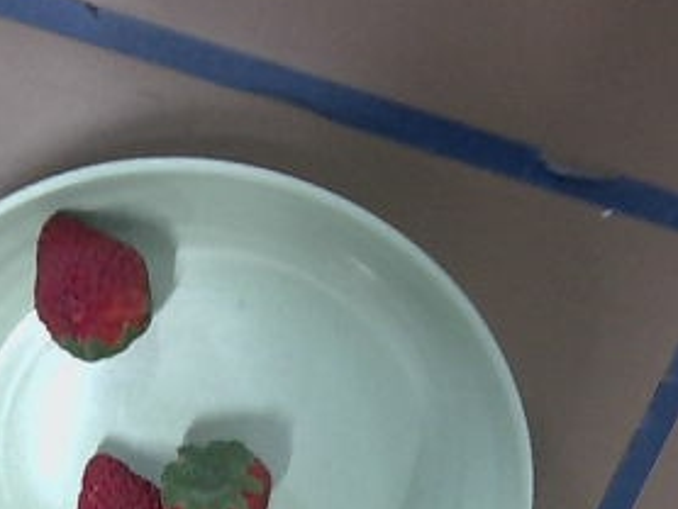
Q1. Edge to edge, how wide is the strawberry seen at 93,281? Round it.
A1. 3 cm

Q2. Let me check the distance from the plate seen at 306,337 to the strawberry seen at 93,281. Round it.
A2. 6 cm

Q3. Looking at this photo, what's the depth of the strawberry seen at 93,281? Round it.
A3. 30 cm

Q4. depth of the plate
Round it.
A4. 32 cm

